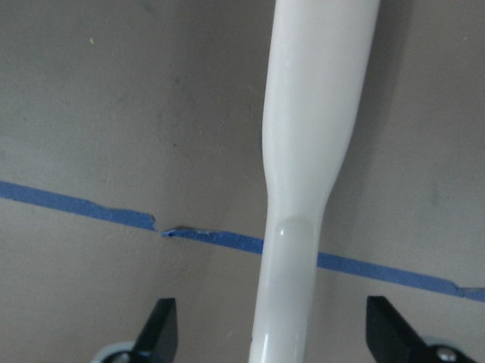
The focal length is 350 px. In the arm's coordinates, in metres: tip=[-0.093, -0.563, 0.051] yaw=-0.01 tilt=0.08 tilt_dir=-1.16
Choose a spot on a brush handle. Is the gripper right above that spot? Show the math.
Brush handle: pixel (322, 37)
Going straight down, the gripper lands at: (270, 309)
Error right in the picture ≈ 0.020 m
Error up in the picture ≈ 0.116 m
Picture right, in the arm's axes = (cos(yaw), sin(yaw)) = (cos(-0.01), sin(-0.01)) = (1.000, -0.010)
Picture up, in the arm's axes = (-sin(yaw), cos(yaw)) = (0.010, 1.000)
Move = error right × picture right + error up × picture up = 0.020 × (1.000, -0.010) + 0.116 × (0.010, 1.000) = (0.021, 0.116) m
Target = tip + move = (-0.093, -0.563) + (0.021, 0.116) = (-0.072, -0.447) m
Distance to move = √(0.021² + 0.116²) = 0.118 m
Lined up (within 0.02 m)? 0.118 ≥ 0.02, so no
